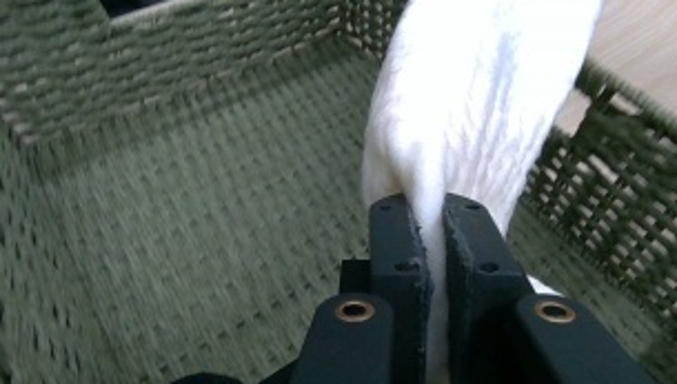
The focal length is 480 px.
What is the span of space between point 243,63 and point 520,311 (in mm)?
355

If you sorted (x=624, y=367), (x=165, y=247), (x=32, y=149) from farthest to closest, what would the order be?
1. (x=32, y=149)
2. (x=165, y=247)
3. (x=624, y=367)

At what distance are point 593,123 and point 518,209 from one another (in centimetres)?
8.7

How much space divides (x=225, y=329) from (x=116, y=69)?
19.6 centimetres

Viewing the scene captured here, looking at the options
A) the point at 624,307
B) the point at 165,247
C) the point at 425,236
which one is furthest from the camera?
the point at 165,247

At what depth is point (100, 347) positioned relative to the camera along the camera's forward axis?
242mm

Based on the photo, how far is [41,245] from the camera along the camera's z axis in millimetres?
252

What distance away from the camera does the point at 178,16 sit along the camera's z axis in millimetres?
339

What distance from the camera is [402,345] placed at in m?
0.080

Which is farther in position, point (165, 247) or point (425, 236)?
point (165, 247)

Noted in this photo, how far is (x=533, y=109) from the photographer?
0.485ft

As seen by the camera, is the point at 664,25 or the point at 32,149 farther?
the point at 664,25

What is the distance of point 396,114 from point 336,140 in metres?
0.231

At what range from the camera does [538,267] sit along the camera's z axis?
278mm

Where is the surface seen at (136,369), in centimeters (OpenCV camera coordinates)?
(-10.2, 9.0, 25.1)

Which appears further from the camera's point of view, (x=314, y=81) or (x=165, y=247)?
(x=314, y=81)

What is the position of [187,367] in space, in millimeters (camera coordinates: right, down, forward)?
(-76, 90, 251)

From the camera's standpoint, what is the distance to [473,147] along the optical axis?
0.137 m

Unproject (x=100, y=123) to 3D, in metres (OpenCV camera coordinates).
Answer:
(-0.168, -0.049, 0.361)

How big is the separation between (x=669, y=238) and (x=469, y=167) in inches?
6.12

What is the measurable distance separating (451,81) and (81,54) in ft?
0.903

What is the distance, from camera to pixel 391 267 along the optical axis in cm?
8.0

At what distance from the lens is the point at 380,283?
79mm
